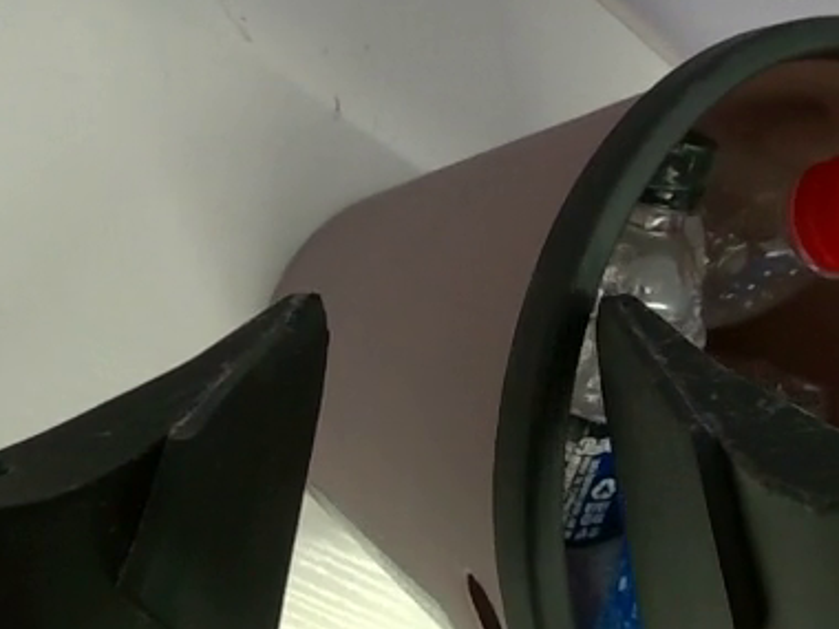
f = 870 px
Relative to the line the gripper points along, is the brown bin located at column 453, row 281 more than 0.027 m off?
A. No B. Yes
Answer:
B
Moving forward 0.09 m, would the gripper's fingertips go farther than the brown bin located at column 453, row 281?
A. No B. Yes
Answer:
B
